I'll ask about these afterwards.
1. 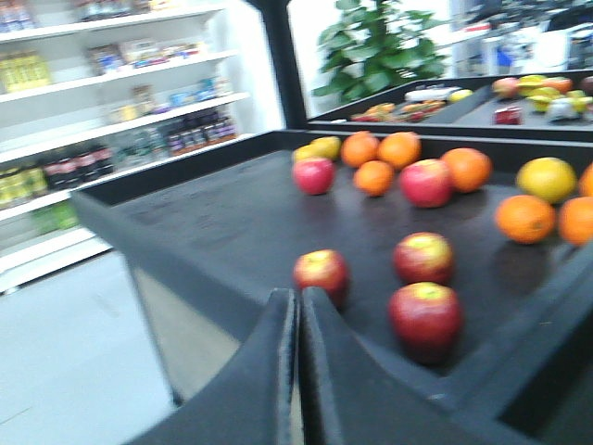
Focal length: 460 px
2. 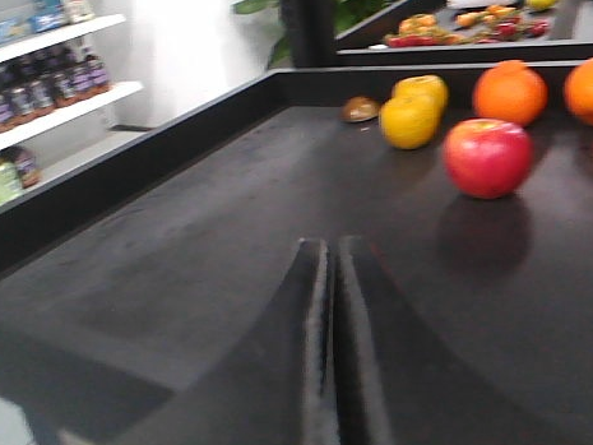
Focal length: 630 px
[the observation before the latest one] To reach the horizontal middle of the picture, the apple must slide left.
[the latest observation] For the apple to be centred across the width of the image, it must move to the left.
